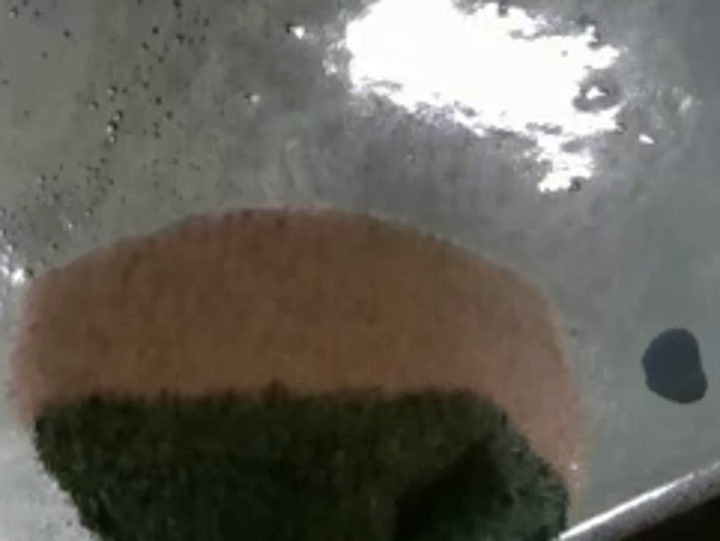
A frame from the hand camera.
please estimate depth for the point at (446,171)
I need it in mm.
About 166 millimeters.
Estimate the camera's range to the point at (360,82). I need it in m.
0.16 meters from the camera.
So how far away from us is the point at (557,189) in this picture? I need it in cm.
Around 17 centimeters.
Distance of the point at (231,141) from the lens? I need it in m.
Somewhere near 0.16 meters.
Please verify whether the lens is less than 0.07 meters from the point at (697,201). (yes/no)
No
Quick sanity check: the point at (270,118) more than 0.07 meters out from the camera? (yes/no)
Yes
